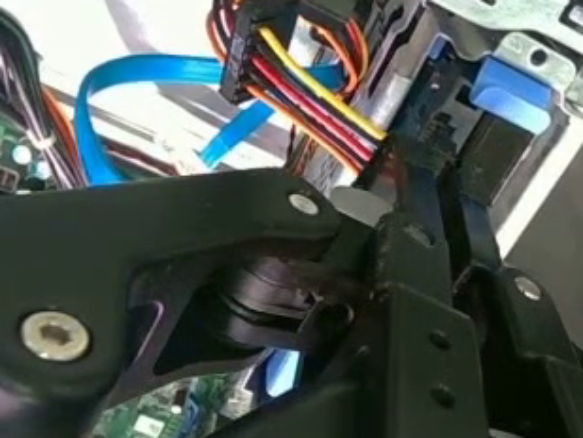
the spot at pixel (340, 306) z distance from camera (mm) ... 112
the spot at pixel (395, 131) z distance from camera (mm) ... 169
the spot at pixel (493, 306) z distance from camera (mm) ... 117
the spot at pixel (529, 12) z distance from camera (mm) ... 135
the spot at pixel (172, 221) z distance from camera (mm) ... 94
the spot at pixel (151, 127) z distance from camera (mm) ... 332
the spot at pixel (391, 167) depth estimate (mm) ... 143
